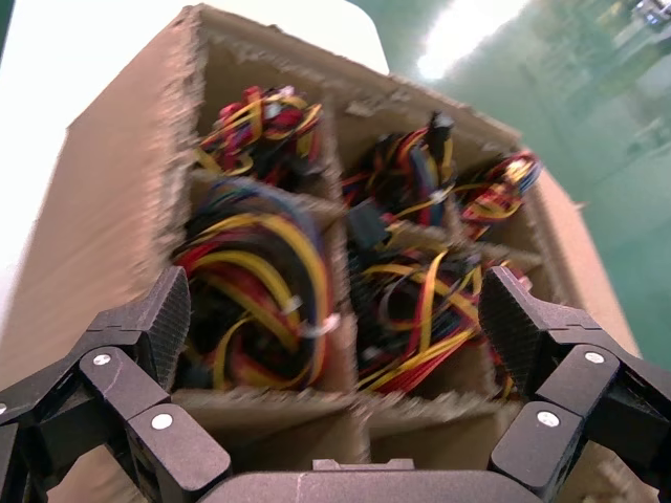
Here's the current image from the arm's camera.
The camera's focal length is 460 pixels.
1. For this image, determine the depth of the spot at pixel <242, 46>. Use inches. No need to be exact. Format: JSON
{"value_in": 10}
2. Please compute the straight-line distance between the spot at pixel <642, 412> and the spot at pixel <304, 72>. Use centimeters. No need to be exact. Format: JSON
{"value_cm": 23}
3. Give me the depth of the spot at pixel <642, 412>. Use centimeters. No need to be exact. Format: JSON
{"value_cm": 10}
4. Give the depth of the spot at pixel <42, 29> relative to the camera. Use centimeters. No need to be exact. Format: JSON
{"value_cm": 50}
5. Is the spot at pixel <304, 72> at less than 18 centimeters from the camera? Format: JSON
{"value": false}
